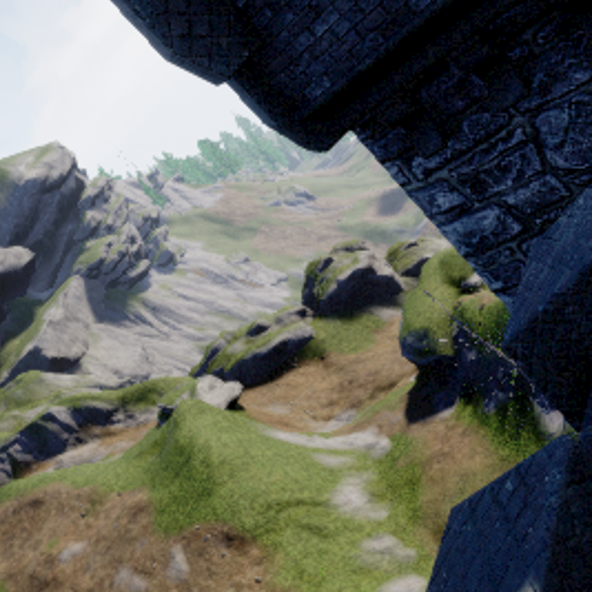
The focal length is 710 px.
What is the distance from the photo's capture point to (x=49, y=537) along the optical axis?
3437cm

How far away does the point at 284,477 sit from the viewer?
3057 cm

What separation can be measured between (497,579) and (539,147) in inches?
206

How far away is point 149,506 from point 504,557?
97.9 feet

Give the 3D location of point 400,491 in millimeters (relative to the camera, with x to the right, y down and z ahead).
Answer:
(4272, 8320, 30096)

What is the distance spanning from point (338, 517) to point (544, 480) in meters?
25.8

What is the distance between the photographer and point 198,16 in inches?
292

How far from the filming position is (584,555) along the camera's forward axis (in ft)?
12.5

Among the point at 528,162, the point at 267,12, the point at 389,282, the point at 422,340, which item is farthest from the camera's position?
the point at 389,282

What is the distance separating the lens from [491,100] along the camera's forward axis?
25.2 feet

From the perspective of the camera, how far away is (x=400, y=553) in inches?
1021

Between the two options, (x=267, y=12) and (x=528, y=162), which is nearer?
(x=267, y=12)

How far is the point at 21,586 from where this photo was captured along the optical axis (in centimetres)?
3265

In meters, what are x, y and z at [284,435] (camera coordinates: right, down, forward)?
(-0.72, 7.45, 37.13)

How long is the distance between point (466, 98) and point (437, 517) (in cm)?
2179

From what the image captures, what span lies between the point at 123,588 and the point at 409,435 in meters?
14.4

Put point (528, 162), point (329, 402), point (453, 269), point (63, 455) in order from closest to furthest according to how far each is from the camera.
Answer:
point (528, 162)
point (453, 269)
point (329, 402)
point (63, 455)

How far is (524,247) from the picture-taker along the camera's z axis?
8.71 metres

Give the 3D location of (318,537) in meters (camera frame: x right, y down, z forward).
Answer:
(0.76, 9.45, 27.28)

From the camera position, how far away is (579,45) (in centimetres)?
701

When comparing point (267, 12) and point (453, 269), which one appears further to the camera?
point (453, 269)

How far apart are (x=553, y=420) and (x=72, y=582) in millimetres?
21658
